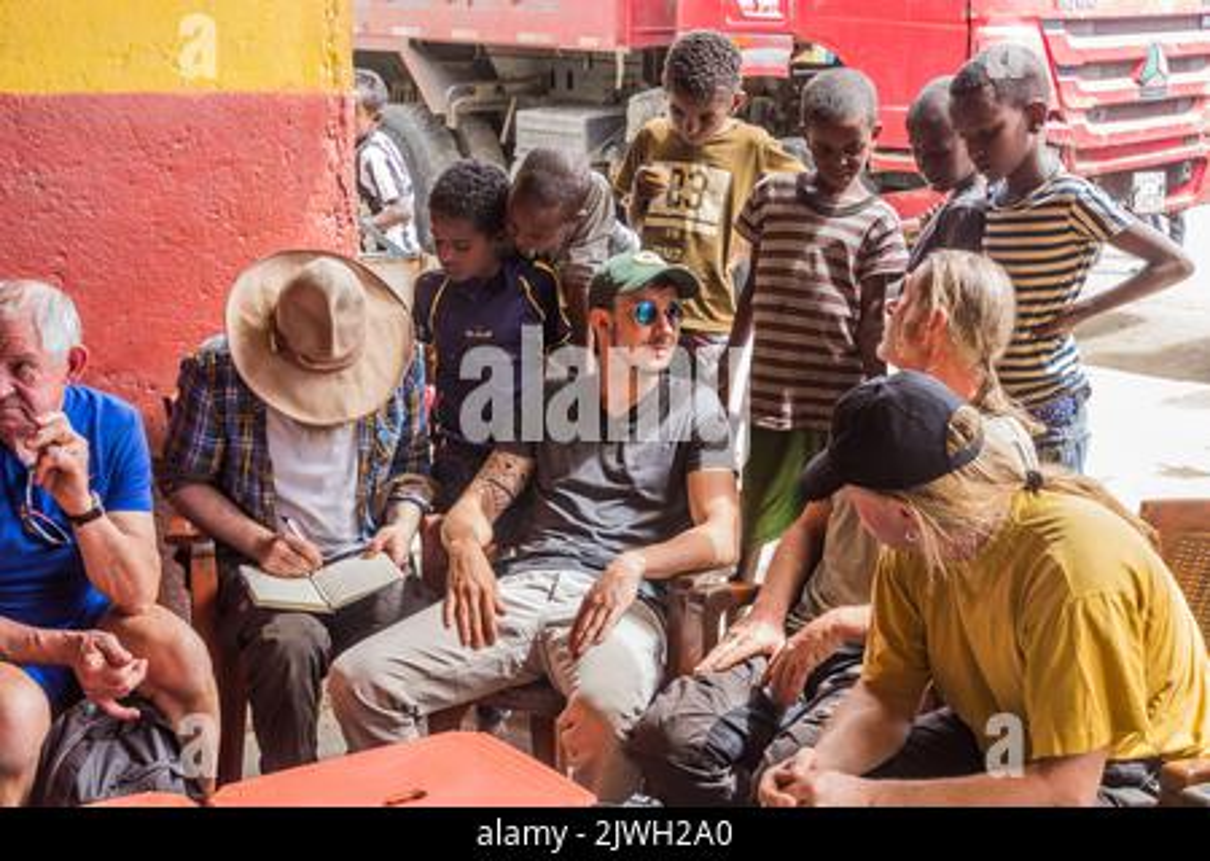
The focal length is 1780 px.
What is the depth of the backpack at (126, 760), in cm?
334.2
